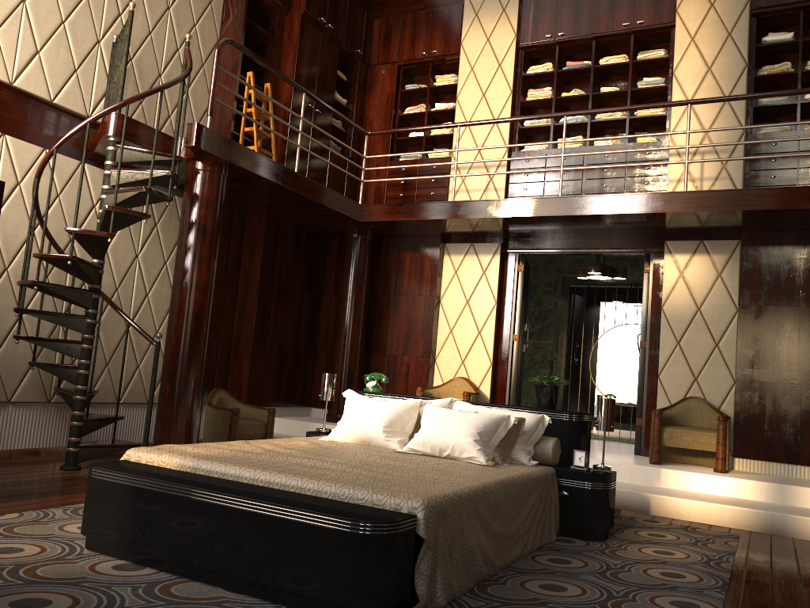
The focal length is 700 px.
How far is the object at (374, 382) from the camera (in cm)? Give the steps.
Endpoints: (363, 378), (388, 378)
Real span ~ 16.9 cm
Span in pixels = 388 - 363 = 25 px
Distance from the camera = focal length * real span / span in pixels = 700 * 16.9 / 25 = 473.2 cm
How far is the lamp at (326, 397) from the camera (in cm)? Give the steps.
Endpoints: (329, 373), (322, 434)
Real span ~ 41.1 cm
Span in pixels = sqrt((329 - 322)**2 + (434 - 373)**2) = 61 px
Distance from the camera = focal length * real span / span in pixels = 700 * 41.1 / 61 = 471.6 cm
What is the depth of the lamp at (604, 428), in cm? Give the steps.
Endpoints: (606, 395), (602, 470)
Real span ~ 41.5 cm
Span in pixels = sqrt((606 - 602)**2 + (470 - 395)**2) = 75 px
Distance from the camera = focal length * real span / span in pixels = 700 * 41.5 / 75 = 387.3 cm
